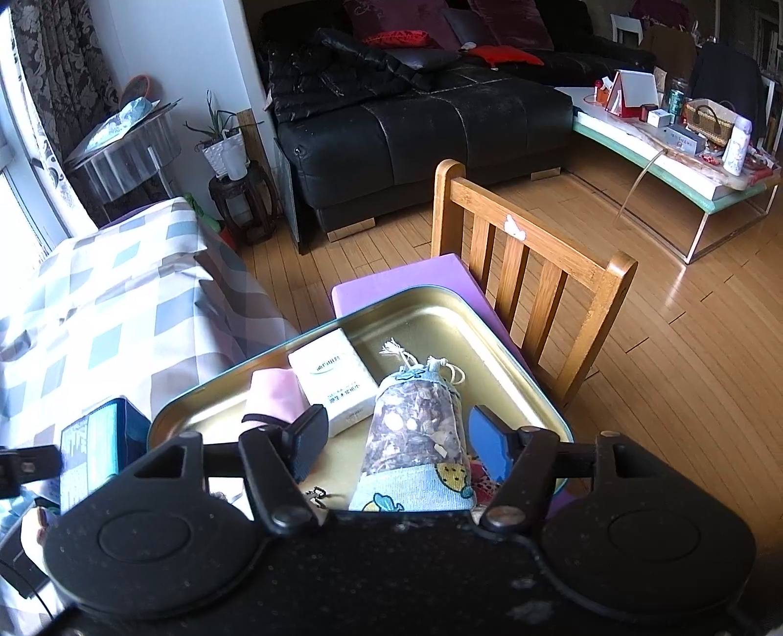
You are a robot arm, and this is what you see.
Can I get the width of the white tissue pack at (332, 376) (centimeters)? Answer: 4.9 centimeters
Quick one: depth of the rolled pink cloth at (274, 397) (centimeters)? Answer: 25.1 centimeters
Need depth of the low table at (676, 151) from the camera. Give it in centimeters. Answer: 74.2 centimeters
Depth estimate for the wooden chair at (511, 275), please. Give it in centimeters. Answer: 34.9 centimeters
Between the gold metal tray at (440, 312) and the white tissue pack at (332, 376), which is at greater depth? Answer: the gold metal tray
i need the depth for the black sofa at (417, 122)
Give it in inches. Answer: 35.5 inches
